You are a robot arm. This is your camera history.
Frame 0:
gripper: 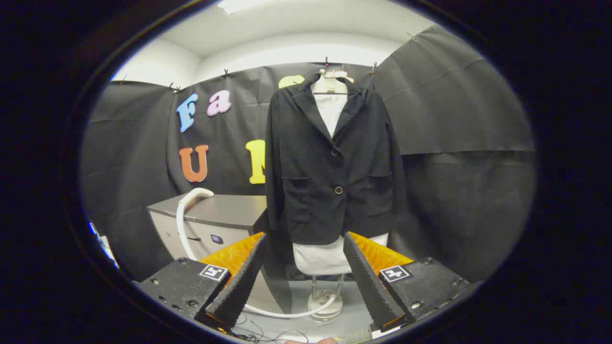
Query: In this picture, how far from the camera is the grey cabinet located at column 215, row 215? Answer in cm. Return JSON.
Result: {"estimate_cm": 42.3}
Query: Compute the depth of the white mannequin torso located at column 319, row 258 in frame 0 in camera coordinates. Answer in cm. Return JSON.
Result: {"estimate_cm": 50.1}
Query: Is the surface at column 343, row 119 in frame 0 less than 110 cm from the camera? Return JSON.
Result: {"estimate": true}
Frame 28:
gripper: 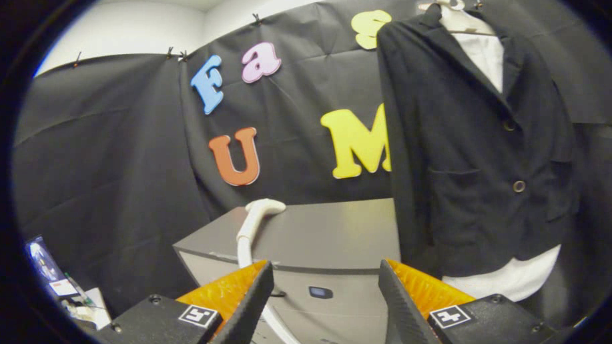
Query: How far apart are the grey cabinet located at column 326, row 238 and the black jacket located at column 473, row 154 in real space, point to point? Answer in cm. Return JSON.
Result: {"estimate_cm": 33.7}
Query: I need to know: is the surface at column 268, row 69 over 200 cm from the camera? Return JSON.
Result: {"estimate": false}
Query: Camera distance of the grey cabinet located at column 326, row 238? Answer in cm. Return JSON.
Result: {"estimate_cm": 41.5}
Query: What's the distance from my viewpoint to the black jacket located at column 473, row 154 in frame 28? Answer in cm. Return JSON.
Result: {"estimate_cm": 28.7}
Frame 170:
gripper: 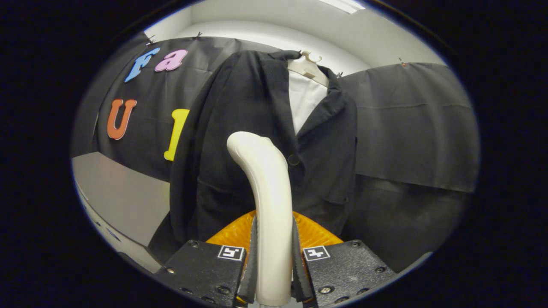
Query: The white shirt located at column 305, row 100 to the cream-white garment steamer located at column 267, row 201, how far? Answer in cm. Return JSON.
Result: {"estimate_cm": 25.3}
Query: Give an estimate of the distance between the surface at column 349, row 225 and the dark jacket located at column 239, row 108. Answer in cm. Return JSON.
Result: {"estimate_cm": 72.5}
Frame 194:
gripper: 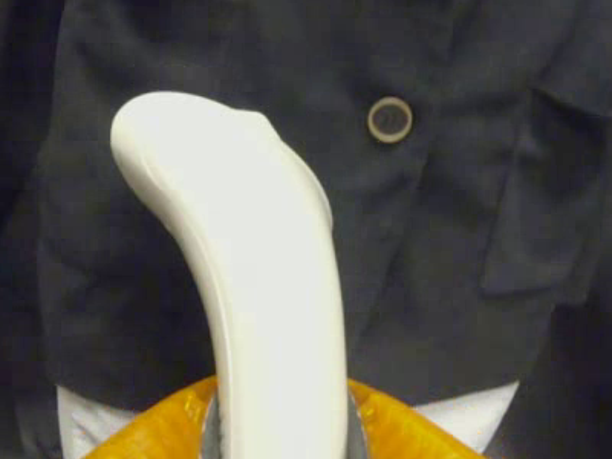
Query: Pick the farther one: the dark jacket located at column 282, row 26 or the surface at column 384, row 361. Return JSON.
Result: {"estimate": "surface at column 384, row 361"}
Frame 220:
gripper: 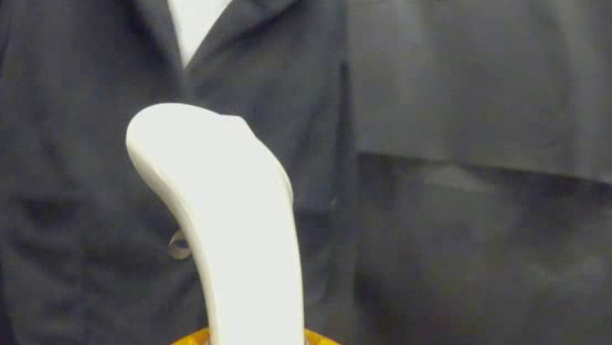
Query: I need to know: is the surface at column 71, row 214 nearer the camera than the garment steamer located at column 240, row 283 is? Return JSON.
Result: {"estimate": false}
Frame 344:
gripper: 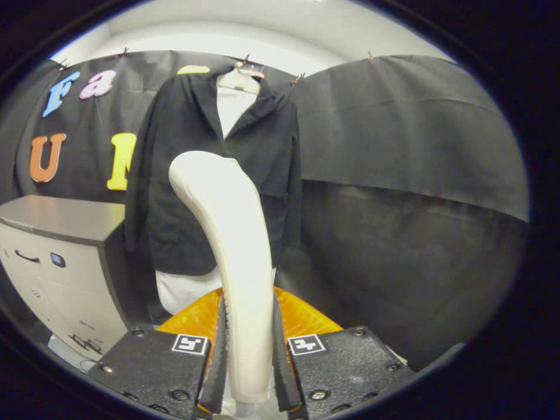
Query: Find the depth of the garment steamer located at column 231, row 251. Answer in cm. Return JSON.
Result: {"estimate_cm": 11.0}
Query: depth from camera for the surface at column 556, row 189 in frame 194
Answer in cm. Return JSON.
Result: {"estimate_cm": 28.1}
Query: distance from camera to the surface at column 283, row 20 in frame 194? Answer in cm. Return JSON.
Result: {"estimate_cm": 20.0}
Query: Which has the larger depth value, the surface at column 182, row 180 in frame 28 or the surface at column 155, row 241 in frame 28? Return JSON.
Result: {"estimate": "surface at column 182, row 180 in frame 28"}
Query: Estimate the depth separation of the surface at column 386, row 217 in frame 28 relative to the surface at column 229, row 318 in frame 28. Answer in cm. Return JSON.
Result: {"estimate_cm": 39.1}
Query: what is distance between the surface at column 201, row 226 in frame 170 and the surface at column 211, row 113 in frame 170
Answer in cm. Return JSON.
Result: {"estimate_cm": 23.0}
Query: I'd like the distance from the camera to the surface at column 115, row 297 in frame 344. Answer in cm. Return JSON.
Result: {"estimate_cm": 25.1}
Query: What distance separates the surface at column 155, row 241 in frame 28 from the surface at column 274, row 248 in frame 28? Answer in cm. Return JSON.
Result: {"estimate_cm": 85.3}
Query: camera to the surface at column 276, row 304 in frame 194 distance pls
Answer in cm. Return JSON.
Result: {"estimate_cm": 11.7}
